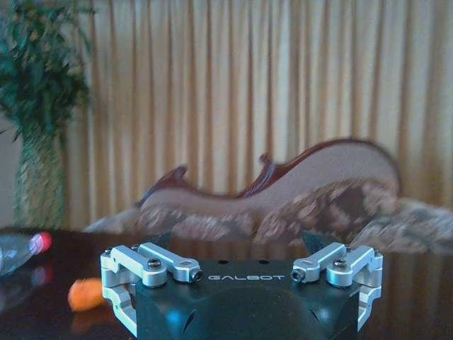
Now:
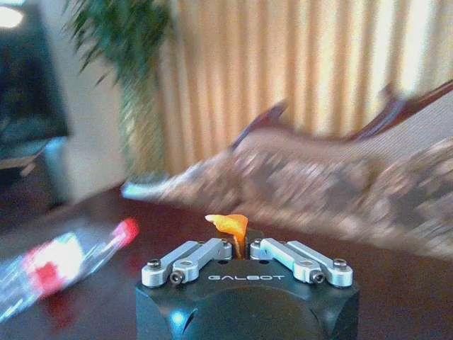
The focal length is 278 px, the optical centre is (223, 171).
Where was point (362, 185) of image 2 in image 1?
[250, 232]
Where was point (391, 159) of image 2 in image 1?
[268, 209]
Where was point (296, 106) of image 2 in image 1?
[196, 171]
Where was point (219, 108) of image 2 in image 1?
[126, 170]
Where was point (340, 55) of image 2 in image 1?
[231, 131]
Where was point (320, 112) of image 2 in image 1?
[217, 176]
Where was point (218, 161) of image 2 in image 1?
[124, 216]
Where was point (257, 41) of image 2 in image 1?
[163, 115]
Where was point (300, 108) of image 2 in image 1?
[200, 172]
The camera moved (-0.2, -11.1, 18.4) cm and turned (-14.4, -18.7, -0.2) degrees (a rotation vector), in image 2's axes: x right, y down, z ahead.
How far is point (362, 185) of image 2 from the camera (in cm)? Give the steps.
Same point in image 1: (250, 232)
Lens distortion: small
Without the rotation = (250, 232) rotated by (14.4, 18.7, 0.2) degrees = (347, 163)
Shift in y = 163 - 185 = -22 px
Pixels from centre = 163 - 171 = -8 px
Depth = (focal length × move down - pixels from centre × move ahead) / shift = (278 × (-11.1) - (-8) × 18.4) / (-22) = (-3085.8 - (-147.2)) / (-22) = -2938.6 / (-22) = 133.6 cm
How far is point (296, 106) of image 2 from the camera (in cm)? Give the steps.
Same point in image 1: (196, 171)
Lens distortion: small
Without the rotation = (196, 171) rotated by (14.4, 18.7, 0.2) degrees = (289, 98)
Shift in y = 98 - 106 = -8 px, too small to triangulate
Depth ≈ 211.0 cm
